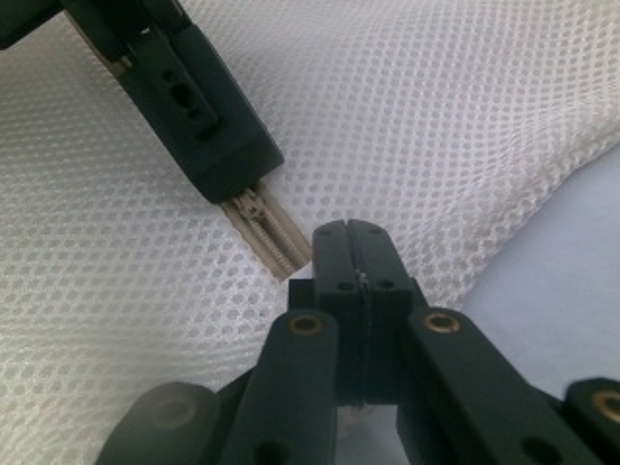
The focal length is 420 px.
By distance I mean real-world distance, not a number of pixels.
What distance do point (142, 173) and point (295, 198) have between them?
4.3 centimetres

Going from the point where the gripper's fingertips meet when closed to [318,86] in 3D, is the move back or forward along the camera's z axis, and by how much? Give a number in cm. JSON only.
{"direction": "forward", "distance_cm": 4.2}

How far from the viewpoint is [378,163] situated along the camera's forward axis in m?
0.124

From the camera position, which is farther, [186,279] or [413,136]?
[413,136]

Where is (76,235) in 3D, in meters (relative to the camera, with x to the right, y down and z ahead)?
(-0.056, 0.001, 0.100)

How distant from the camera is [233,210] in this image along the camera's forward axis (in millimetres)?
121

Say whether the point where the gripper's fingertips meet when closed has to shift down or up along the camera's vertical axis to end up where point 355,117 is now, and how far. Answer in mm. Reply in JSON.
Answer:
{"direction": "up", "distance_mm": 46}

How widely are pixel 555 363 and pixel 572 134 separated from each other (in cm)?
6.8

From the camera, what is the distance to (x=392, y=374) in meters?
0.076

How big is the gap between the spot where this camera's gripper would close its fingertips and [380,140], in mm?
50

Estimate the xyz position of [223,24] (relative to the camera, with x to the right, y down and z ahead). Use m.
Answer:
(-0.037, -0.089, 0.179)

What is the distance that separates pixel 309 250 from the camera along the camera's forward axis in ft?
0.360

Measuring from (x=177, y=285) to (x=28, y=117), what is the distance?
8.5cm

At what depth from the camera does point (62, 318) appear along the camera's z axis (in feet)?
0.295

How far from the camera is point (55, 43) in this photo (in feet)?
0.536

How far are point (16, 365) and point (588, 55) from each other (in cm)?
20.4

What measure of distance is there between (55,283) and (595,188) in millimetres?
147

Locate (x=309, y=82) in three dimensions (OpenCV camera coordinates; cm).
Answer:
(0.0, -5.6, 15.6)

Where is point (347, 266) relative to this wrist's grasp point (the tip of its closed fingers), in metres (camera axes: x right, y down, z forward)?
(-0.001, 0.000, -0.032)

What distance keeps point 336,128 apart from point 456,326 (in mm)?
94

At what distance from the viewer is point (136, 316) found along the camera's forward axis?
0.091m

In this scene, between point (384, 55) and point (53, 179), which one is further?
point (384, 55)

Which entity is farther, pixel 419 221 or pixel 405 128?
pixel 405 128

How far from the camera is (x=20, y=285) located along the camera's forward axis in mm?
94

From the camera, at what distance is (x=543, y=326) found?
0.363 feet
